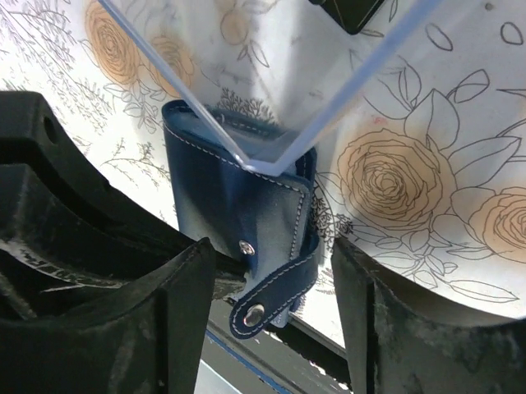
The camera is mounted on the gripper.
forward gap from the gripper tips along the gripper's axis to the navy card holder at (243, 208) ... 1.2 cm
lateral move to align with the floral cloth at (468, 176) ... 5.8 cm to the right
the navy card holder at (243, 208) left or right of hand ... left
the floral cloth at (468, 176) depth value ... 10.5 cm
